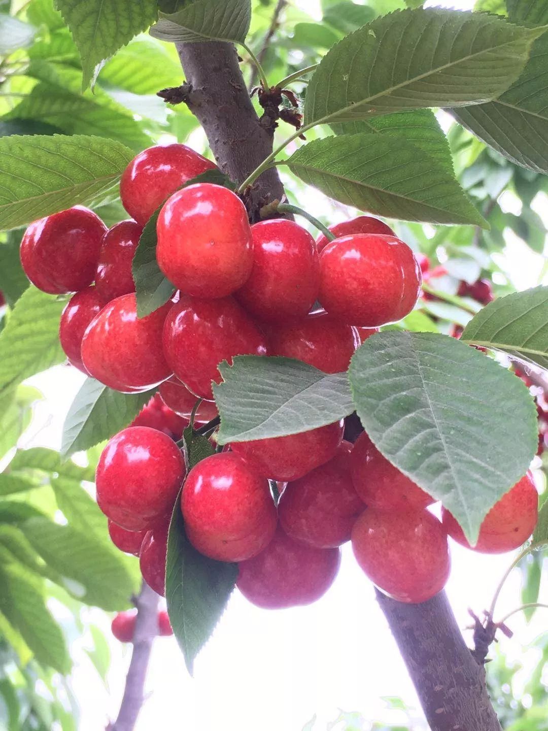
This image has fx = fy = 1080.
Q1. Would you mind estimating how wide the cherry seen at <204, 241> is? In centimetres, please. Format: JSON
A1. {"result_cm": 2.5}

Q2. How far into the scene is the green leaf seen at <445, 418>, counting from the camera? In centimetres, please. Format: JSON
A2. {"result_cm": 24.1}

